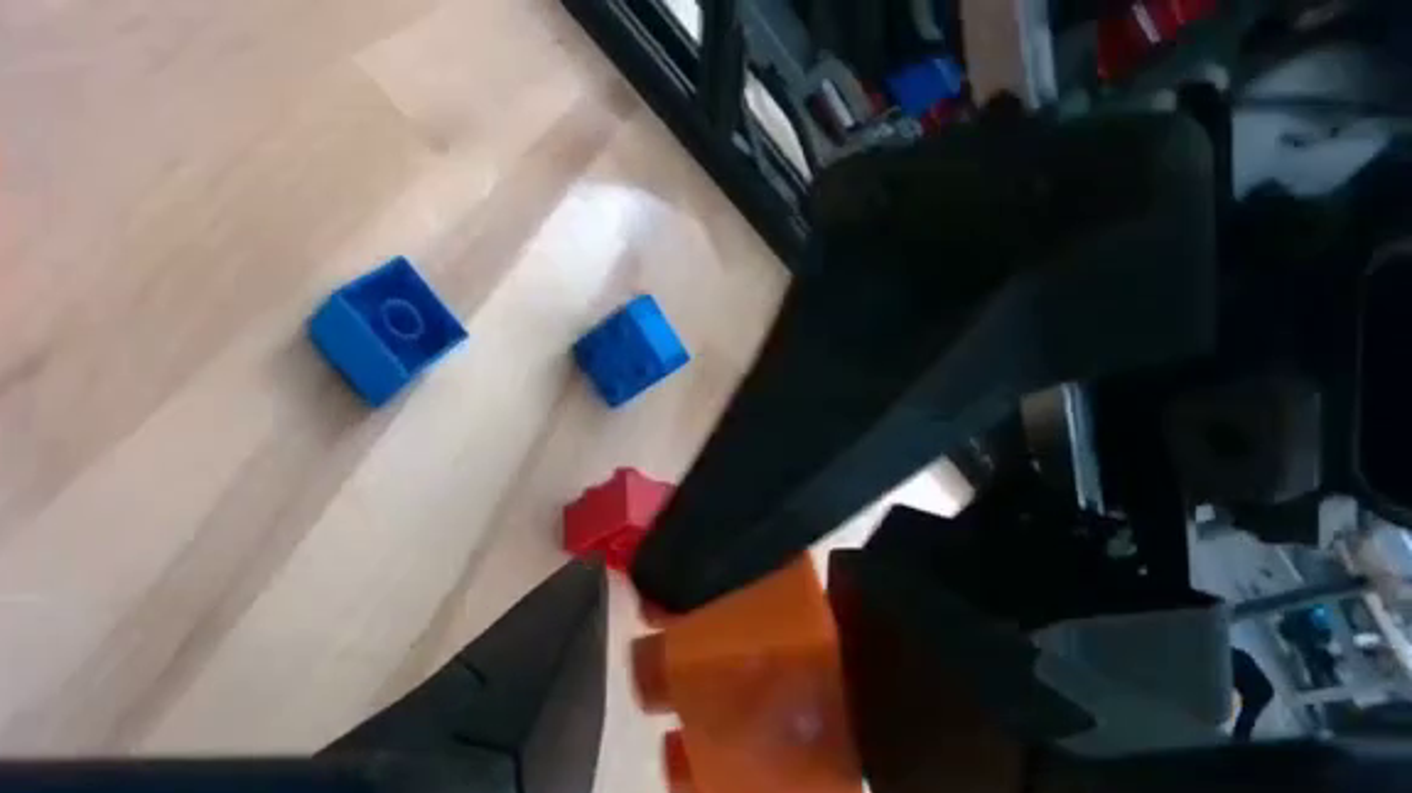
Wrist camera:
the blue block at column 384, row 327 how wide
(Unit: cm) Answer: about 3.6 cm
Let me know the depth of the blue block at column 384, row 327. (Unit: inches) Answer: about 8.8 in
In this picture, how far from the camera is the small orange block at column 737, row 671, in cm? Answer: about 8.7 cm
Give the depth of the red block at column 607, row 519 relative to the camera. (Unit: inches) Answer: about 10.2 in
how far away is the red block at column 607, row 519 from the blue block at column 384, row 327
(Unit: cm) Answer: about 9.2 cm
